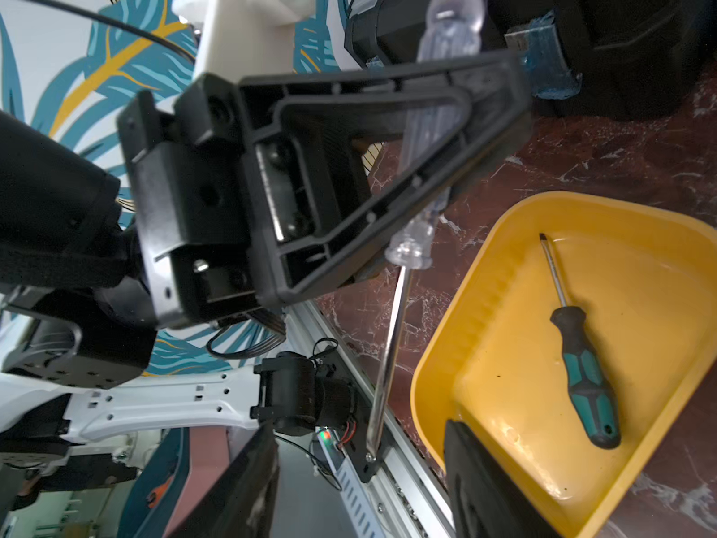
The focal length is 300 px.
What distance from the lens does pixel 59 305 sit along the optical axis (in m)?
0.149

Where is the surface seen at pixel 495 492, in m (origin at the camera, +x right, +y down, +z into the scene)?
(0.030, 0.045, 0.066)

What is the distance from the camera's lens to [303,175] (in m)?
0.092

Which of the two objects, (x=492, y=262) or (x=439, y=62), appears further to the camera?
(x=492, y=262)

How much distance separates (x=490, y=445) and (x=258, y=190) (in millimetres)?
321

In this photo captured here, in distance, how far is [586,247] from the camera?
284mm

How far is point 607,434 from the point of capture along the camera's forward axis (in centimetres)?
22.0

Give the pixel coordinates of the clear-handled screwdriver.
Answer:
(408,245)

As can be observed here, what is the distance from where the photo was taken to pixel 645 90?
0.245 m

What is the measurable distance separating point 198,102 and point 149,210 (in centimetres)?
3.2

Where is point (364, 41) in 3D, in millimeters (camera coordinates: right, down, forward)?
(8, -295, 415)

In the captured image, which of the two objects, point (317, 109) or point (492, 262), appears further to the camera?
point (492, 262)

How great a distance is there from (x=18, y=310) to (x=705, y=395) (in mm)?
408

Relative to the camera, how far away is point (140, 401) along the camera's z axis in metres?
0.339

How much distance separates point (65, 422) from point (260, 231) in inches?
15.58

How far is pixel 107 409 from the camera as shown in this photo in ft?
1.084

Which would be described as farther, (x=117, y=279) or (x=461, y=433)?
(x=117, y=279)

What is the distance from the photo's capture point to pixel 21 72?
1.296 ft
